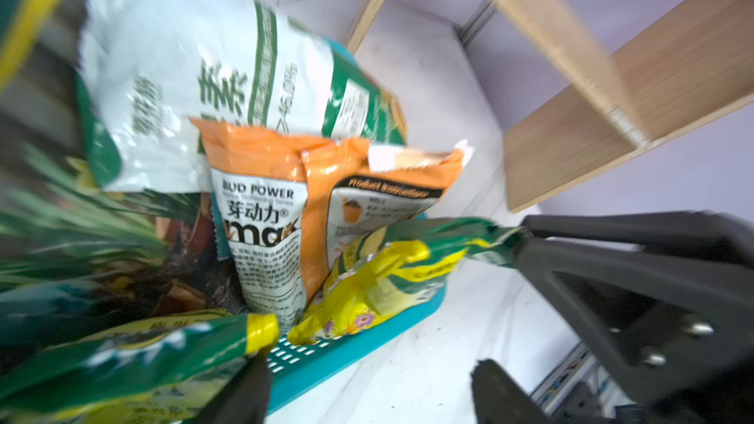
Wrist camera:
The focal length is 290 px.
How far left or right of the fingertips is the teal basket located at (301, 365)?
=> 4.4 centimeters to the left
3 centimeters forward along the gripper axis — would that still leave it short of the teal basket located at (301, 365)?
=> Yes
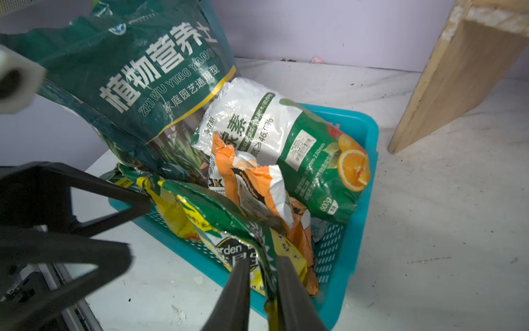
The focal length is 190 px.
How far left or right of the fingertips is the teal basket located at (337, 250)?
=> 7.8 centimeters to the right
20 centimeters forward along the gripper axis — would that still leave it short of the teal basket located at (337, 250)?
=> No
